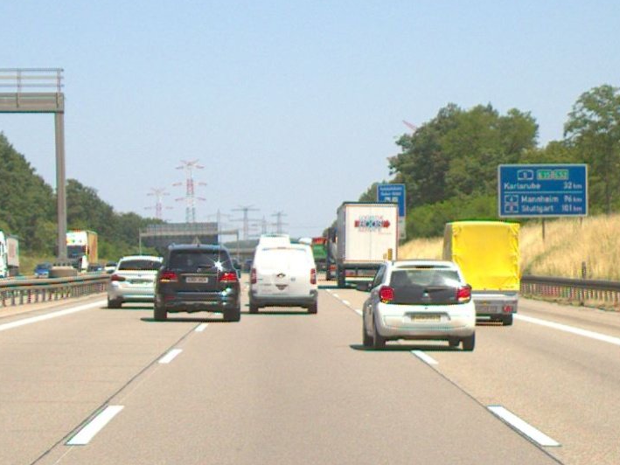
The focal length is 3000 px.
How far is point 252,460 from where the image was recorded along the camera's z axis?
21.2 meters

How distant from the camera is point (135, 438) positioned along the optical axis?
2365 cm

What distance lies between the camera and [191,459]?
21.4 meters

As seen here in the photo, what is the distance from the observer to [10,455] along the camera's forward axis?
21407 millimetres

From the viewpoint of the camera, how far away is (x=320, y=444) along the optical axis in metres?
23.0

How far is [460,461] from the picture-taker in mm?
21243

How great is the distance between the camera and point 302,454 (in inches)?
857
